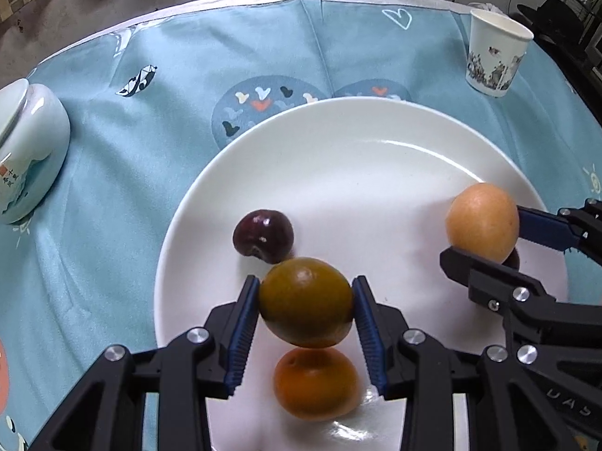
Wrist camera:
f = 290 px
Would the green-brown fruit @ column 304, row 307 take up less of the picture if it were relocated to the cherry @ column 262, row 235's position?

yes

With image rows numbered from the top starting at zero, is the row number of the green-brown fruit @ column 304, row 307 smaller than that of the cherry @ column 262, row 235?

no

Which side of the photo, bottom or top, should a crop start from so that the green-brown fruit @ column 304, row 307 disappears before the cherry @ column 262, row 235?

bottom

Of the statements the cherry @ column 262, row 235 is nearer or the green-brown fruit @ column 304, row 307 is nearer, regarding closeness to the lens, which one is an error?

the cherry is nearer

